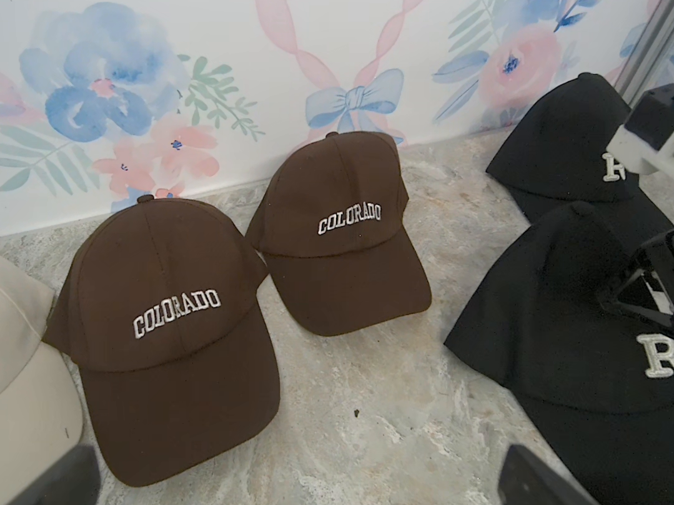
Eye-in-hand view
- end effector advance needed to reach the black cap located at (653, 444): 16.3 cm
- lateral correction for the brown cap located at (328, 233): right
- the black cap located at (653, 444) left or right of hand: right
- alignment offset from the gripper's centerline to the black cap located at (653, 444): right 28.4 cm / down 21.4 cm
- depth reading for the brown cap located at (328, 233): 43.7 cm
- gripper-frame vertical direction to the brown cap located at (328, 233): down
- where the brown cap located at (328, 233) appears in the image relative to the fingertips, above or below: above
